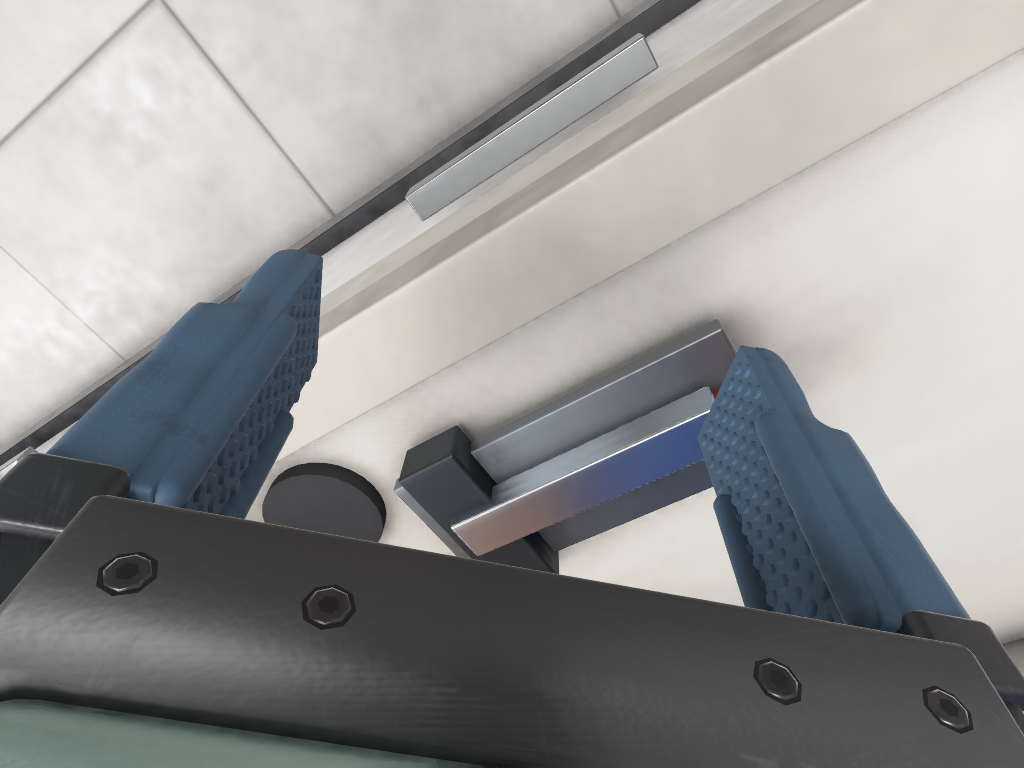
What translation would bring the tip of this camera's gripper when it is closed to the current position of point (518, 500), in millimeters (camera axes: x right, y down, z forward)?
(1, 74, 221)

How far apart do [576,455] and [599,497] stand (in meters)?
0.03

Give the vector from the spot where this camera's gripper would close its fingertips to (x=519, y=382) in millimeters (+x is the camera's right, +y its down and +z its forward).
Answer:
(2, 6, 229)

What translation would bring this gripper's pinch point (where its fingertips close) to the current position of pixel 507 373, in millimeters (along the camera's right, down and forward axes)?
(-5, 1, 226)

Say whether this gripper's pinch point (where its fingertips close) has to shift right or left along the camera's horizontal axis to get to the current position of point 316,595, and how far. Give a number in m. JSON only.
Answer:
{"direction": "left", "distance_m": 0.021}

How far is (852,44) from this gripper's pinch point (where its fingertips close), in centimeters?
20.7

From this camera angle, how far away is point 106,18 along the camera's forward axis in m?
1.06

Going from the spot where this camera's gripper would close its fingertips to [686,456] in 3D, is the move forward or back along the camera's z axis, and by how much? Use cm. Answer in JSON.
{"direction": "forward", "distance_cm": 19.9}

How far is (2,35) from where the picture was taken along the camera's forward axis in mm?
1075

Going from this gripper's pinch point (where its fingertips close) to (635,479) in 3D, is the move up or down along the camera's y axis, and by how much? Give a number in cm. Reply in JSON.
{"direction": "down", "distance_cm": 6.0}

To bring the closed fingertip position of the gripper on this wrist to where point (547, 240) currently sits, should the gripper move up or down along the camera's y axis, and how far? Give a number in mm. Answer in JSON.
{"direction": "up", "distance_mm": 59}

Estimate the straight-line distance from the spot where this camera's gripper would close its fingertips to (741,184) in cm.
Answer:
18.3

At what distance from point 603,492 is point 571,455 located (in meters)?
0.03

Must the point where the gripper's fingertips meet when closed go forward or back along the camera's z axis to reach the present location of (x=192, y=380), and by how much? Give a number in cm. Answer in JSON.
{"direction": "back", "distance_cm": 5.7}

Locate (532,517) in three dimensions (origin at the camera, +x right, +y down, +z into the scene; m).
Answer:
(0.012, 0.078, 0.381)

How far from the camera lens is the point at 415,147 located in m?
1.15

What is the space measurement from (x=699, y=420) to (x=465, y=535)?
0.15 m

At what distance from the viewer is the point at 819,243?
12.98 inches

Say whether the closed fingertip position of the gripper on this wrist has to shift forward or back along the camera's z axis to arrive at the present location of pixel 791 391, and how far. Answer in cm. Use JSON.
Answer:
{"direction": "back", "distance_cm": 1.9}

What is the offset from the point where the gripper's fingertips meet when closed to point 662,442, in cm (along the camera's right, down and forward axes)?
(7.7, 3.8, 19.5)
